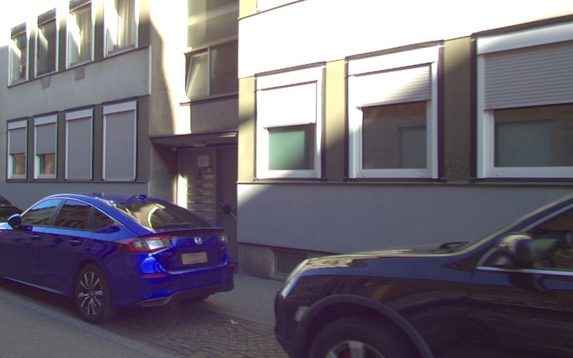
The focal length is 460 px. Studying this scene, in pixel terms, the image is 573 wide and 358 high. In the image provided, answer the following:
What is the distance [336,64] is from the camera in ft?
22.1

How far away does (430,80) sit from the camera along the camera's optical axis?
606 cm

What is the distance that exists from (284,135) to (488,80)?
3.03 metres

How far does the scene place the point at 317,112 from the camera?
272 inches

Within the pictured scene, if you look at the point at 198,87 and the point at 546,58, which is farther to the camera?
the point at 198,87

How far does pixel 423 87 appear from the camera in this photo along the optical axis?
6069mm

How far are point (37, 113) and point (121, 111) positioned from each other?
374 cm

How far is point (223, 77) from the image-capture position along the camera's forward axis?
10869mm

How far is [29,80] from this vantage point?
1171 centimetres

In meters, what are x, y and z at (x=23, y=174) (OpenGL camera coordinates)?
(-7.10, 0.12, -11.69)

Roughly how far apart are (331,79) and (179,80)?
4.05 meters

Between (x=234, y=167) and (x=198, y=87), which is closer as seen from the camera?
(x=234, y=167)

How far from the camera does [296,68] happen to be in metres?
7.08

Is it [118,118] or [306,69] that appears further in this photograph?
[118,118]

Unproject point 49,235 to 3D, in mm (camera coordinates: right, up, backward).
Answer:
(-2914, -681, -5376)

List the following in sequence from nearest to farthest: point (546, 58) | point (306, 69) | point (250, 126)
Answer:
point (546, 58), point (306, 69), point (250, 126)

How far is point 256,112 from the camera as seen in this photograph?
24.5ft

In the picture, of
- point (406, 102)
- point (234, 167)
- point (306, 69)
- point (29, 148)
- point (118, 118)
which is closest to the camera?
point (406, 102)

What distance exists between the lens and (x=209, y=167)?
9.09 meters

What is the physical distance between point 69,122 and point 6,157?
340 centimetres

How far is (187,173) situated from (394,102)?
15.3ft

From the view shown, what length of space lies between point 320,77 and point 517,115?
2.54 m

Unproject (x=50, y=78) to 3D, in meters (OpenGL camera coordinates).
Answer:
(-5.98, 2.50, -11.05)
